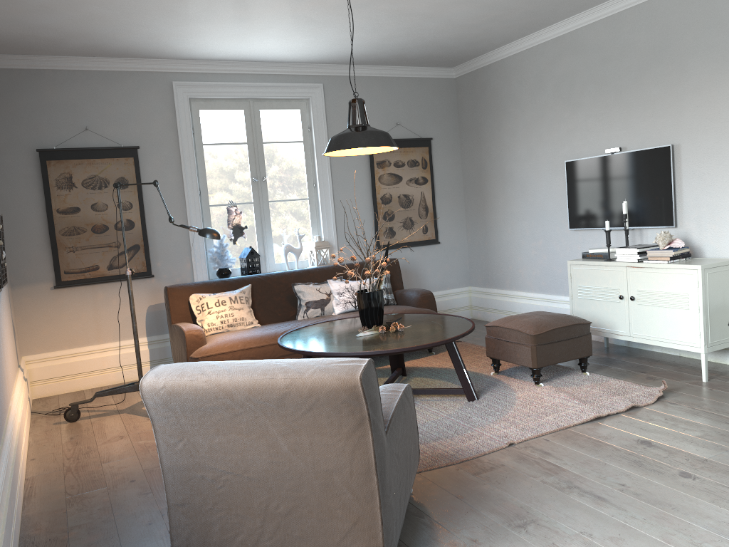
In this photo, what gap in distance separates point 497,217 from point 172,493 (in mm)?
4946

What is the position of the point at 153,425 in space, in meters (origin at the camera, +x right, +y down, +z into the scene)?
(-0.73, 0.54, 2.19)

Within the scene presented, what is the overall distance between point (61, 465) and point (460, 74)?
5.30 m

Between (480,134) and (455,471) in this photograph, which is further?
(480,134)

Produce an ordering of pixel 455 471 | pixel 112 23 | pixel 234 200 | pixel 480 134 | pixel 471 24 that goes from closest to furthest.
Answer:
pixel 455 471, pixel 112 23, pixel 471 24, pixel 234 200, pixel 480 134

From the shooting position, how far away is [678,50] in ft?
14.8

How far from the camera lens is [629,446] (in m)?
3.13

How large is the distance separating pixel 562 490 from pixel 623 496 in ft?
0.81

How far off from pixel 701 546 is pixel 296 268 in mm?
4301

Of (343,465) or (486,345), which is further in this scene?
(486,345)

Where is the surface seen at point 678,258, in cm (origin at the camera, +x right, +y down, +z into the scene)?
(214, -7, 431)

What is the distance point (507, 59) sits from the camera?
6.12m

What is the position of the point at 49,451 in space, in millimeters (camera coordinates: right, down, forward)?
(-1909, 1101, 3825)

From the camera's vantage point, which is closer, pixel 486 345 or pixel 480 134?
pixel 486 345

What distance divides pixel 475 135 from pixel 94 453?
4.78m

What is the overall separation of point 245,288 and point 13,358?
1723 mm

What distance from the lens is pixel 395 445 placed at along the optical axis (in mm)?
2266

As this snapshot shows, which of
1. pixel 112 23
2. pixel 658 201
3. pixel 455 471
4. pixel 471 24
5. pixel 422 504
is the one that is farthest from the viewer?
pixel 471 24

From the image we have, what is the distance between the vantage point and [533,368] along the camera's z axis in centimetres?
419

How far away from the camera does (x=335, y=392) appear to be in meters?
1.95

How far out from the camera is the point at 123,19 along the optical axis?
4362mm

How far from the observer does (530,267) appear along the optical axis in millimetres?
6165

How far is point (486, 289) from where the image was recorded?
681 centimetres
